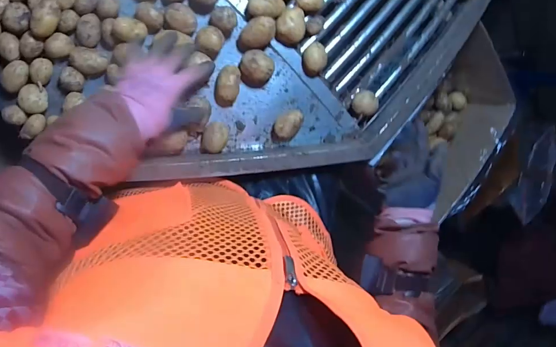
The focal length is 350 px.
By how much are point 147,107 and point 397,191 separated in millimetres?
371

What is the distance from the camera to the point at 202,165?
514 mm

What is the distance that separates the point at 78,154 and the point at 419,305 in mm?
461

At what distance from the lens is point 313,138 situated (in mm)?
602

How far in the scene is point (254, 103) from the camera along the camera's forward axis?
555 mm

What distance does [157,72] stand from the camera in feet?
1.404

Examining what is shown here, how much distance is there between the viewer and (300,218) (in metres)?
0.530

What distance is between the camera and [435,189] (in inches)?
19.21

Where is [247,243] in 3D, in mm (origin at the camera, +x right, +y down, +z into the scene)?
(-23, 58, 289)

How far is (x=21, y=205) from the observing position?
270mm

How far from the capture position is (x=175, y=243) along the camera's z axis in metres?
0.270

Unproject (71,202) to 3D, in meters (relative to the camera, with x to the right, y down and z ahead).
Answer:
(-0.215, 0.040, 0.332)

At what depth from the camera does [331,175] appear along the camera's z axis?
978mm

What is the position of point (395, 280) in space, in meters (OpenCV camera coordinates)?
(0.167, 0.148, 0.451)
